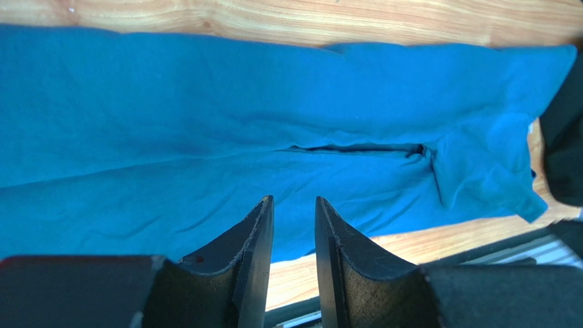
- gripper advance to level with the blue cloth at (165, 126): 8.3cm
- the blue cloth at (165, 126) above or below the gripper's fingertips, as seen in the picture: Above
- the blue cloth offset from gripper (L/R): Left 9.8cm
